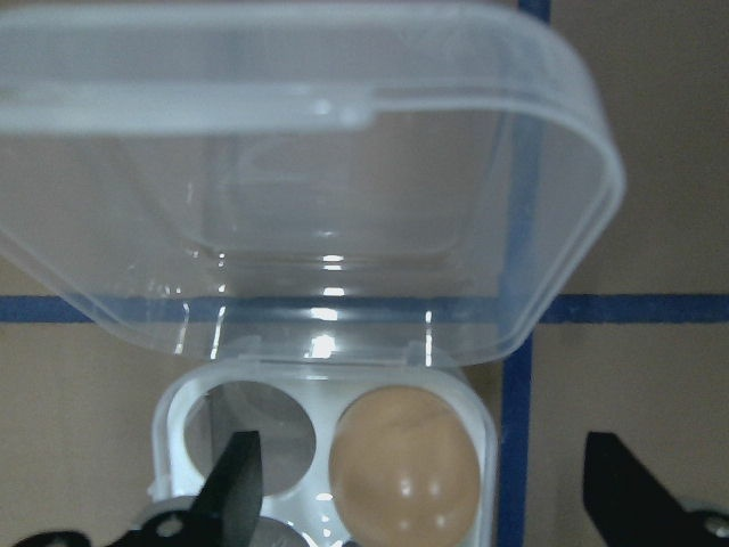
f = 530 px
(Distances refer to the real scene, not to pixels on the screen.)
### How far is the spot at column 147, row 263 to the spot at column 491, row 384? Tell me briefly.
My estimate is 0.13 m.

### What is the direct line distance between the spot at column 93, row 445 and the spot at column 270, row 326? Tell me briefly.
Best guess: 0.08 m.

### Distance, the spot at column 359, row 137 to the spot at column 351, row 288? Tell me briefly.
It comes to 0.05 m.

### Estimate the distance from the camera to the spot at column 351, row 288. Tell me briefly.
It's 0.18 m away.

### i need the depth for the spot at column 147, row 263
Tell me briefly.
0.18 m from the camera.

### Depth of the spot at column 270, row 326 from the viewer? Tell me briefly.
0.18 m, roughly.

